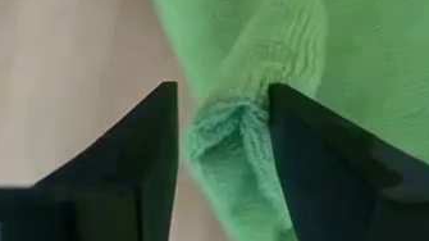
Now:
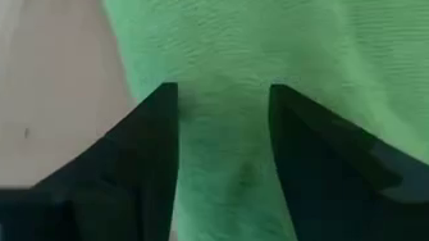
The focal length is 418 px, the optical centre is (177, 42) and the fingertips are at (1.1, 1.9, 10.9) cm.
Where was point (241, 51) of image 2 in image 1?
[253, 56]
